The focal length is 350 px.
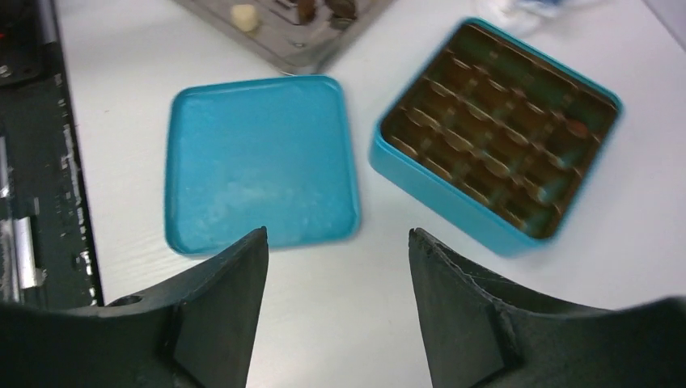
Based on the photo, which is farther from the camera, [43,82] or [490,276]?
[43,82]

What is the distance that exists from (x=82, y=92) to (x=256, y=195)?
236mm

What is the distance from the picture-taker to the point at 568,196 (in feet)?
0.998

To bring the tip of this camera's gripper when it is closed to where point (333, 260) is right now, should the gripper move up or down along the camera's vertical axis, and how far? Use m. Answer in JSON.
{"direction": "down", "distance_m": 0.045}

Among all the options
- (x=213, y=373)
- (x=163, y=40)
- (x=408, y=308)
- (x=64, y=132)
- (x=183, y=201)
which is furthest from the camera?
(x=163, y=40)

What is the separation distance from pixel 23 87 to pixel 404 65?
16.79 inches

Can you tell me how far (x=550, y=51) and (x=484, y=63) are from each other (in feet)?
0.413

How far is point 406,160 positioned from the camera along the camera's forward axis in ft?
1.008

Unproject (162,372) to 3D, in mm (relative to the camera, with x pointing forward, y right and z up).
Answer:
(64, -33, -33)

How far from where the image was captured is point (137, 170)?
0.357 m

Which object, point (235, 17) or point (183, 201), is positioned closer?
point (183, 201)

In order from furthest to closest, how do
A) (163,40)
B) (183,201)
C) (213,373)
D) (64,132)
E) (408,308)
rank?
(163,40)
(64,132)
(183,201)
(408,308)
(213,373)

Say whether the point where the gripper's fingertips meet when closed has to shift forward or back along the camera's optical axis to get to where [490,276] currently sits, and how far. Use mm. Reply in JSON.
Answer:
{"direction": "back", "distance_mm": 56}

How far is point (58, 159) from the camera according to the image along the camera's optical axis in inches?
14.10

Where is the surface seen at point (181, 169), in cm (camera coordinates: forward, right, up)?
(35.7, -16.3, 2.7)

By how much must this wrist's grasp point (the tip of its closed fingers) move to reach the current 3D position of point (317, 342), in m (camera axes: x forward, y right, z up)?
(0.159, -0.019, -0.113)

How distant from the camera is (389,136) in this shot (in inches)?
12.91

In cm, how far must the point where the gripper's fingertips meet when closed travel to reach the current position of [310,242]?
18.9

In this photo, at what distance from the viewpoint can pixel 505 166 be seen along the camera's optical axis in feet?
1.079

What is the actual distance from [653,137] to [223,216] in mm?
470

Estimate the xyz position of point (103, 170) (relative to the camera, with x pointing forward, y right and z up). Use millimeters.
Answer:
(356, -244, 25)

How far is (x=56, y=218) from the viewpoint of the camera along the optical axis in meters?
0.338

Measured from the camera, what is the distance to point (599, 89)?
33.3 cm

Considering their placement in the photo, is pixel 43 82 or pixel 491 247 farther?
pixel 43 82

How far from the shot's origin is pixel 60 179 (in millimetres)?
351

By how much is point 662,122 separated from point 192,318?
0.516 metres

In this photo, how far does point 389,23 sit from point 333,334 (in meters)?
0.361
